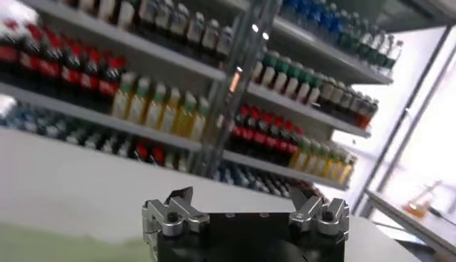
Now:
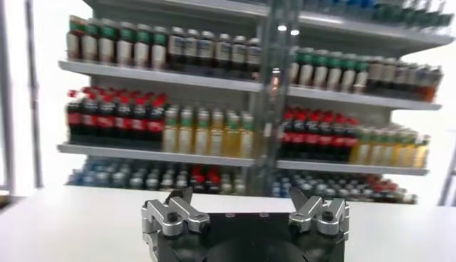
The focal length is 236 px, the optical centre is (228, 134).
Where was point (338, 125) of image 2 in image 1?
[286, 131]
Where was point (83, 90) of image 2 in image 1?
[26, 26]
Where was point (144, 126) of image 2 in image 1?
[93, 84]
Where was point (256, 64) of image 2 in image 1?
[224, 54]
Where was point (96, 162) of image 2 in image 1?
[27, 110]
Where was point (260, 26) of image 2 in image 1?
[237, 18]
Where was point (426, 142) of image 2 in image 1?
[352, 162]
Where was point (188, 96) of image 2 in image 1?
[149, 66]
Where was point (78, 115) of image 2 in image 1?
[14, 52]
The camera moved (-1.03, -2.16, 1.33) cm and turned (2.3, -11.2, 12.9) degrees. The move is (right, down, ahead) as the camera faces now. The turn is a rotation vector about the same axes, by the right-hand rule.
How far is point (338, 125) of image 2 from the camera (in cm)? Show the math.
Match in image 1: (286, 131)
Lens distortion: small
Corrected for the turn = (286, 131) rotated by (-2.3, 11.2, -12.9) degrees = (336, 121)
Disparity in y = 121 - 125 = -4 px, too small to triangulate
Depth: about 119.1 cm
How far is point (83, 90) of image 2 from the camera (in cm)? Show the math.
Match in image 1: (26, 26)
Lens distortion: small
Corrected for the turn = (26, 26) rotated by (-2.3, 11.2, -12.9) degrees = (83, 87)
Disparity in y = 87 - 90 = -3 px, too small to triangulate
Depth: about 111.6 cm
